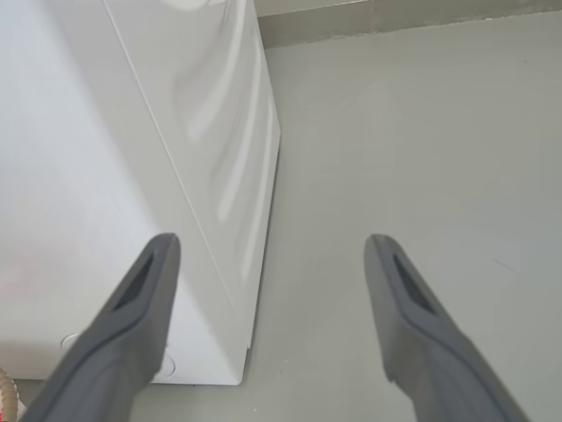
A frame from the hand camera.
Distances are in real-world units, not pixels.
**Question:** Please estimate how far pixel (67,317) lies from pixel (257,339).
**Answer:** approx. 19.7 cm

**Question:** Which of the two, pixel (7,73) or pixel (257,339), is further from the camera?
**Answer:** pixel (257,339)

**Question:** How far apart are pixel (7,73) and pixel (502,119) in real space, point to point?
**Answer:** approx. 63.6 cm

